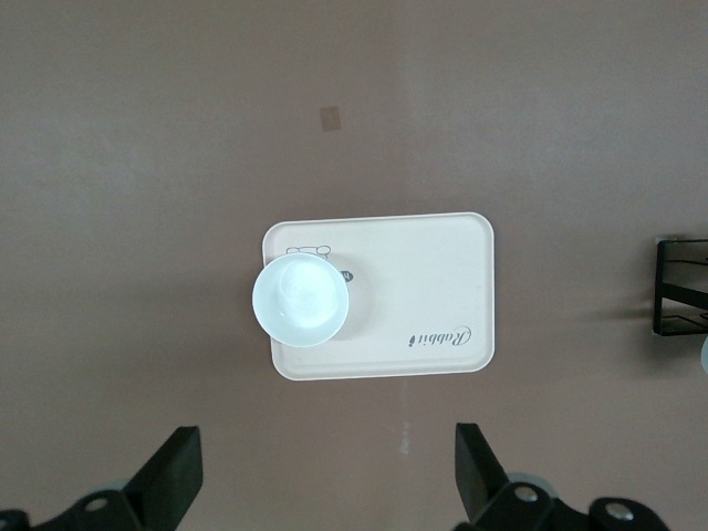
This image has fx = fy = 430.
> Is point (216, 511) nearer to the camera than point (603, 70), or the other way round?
The nearer to the camera, of point (603, 70) and point (216, 511), is point (603, 70).
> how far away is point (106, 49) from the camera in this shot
The picture puts point (106, 49) at a depth of 53.9 cm.
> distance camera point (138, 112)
The picture puts point (138, 112) at a depth of 55.0 cm.
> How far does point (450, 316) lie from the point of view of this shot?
Relative to the camera, point (450, 316) sits at a depth of 58.8 cm.
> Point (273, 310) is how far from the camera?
Along the camera's viewing axis, point (273, 310) is 55.7 cm out.
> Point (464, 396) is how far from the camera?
From the lens, point (464, 396) is about 60.6 cm away.
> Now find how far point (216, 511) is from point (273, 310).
The estimated distance from point (216, 511) to point (273, 310) is 33.4 cm.
